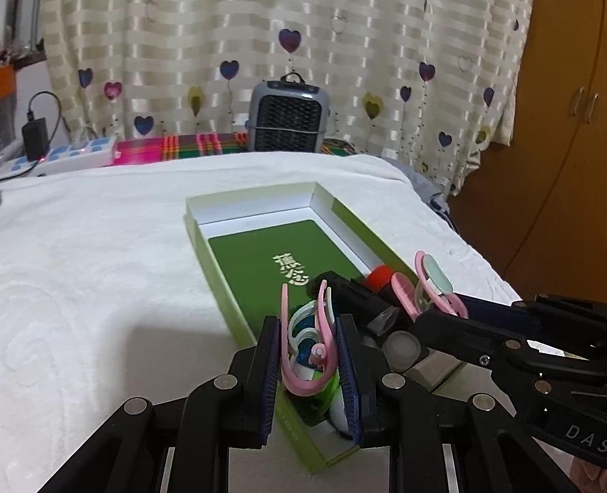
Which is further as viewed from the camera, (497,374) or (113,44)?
(113,44)

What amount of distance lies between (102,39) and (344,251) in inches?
27.00

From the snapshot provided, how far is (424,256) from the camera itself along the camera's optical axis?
13.3 cm

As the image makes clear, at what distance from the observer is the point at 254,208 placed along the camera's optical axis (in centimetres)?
30.3

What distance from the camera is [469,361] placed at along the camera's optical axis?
0.336 feet

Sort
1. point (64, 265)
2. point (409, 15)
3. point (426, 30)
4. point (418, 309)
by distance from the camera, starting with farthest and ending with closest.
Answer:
1. point (426, 30)
2. point (409, 15)
3. point (64, 265)
4. point (418, 309)

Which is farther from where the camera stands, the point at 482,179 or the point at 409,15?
the point at 482,179

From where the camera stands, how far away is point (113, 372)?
6.19 inches

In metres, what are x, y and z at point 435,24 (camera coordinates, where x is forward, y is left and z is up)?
(0.646, -0.395, 0.667)

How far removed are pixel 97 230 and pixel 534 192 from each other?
105.0cm

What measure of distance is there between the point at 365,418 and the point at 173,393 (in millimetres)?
143

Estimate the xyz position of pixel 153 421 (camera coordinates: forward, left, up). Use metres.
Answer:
(0.062, 0.040, -0.047)

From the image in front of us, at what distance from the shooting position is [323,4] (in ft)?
1.769

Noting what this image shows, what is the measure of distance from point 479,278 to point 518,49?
859mm

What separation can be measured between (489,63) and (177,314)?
980 millimetres

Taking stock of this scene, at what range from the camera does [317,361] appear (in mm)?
114

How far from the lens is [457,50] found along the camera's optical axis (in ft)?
2.134

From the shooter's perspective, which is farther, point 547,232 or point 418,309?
point 547,232

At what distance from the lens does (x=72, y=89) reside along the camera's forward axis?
1.473 feet

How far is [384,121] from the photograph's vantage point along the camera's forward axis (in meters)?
0.771

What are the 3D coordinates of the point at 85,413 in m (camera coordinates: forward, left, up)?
(0.128, 0.138, -0.105)

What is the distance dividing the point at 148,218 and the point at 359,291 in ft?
0.736

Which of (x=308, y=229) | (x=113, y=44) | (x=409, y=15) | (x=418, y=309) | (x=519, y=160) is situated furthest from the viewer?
(x=519, y=160)
